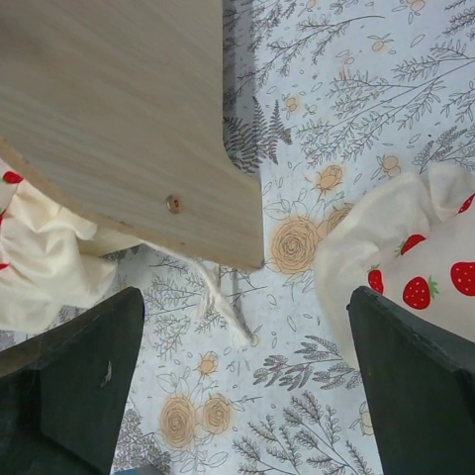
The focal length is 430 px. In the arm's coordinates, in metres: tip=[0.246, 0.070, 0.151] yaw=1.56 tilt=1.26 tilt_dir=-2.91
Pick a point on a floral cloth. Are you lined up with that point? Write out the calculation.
Floral cloth: pixel (359, 76)
Where the gripper would land if lowered vertically: (392, 330)
Offset right in the picture ≈ -0.005 m
Offset up in the picture ≈ 0.188 m
Picture right, in the arm's axes = (cos(yaw), sin(yaw)) = (cos(1.56), sin(1.56)) = (0.011, 1.000)
Picture up, in the arm's axes = (-sin(yaw), cos(yaw)) = (-1.000, 0.011)
Move = offset right * picture right + offset up * picture up = -0.005 * (0.011, 1.000) + 0.188 * (-1.000, 0.011) = (-0.188, -0.003) m
Target = tip + move = (0.246, 0.070) + (-0.188, -0.003) = (0.058, 0.067) m
Distance to move = sqrt((-0.188)^2 + (-0.003)^2) = 0.188 m
Lined up (within 0.02 m)? 0.188 >= 0.02, so no
